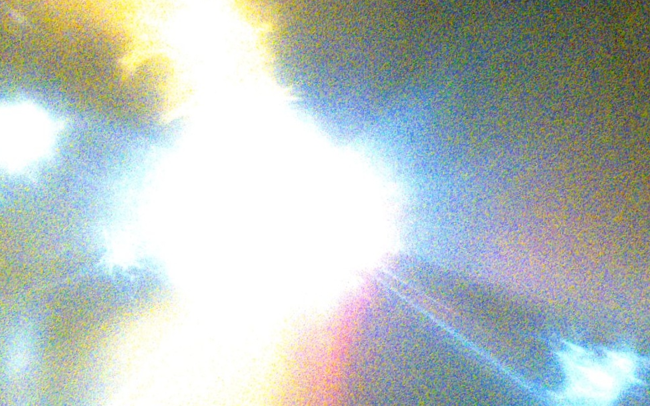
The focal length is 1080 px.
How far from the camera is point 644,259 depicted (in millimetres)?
11815

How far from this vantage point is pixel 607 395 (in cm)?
844

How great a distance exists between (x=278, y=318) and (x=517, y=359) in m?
16.2

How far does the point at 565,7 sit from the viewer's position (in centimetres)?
1384

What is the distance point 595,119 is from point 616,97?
3.19ft

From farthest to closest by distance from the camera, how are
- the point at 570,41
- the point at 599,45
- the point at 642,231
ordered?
the point at 570,41, the point at 599,45, the point at 642,231

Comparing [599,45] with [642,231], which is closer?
[642,231]

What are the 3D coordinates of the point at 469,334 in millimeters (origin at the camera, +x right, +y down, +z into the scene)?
(1750, 1515, 13019)

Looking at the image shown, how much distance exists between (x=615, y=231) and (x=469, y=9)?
282 inches

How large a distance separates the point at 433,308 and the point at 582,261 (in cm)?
302

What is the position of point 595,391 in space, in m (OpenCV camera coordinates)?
(2.18, 1.45, 8.71)

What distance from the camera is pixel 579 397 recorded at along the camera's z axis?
8.89 m

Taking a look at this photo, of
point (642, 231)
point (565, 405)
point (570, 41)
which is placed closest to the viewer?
point (565, 405)

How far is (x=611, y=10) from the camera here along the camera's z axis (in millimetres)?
12608

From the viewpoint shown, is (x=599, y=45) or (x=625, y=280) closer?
(x=625, y=280)

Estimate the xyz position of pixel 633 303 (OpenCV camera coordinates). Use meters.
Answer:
(3.42, 1.07, 11.99)

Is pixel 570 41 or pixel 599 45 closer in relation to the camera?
pixel 599 45

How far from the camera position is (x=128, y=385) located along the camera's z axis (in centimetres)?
911

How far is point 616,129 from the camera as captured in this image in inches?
514

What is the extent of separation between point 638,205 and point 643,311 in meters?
1.21

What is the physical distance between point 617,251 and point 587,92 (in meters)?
2.36

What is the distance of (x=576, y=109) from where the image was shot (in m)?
14.6

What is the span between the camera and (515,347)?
39.2 ft
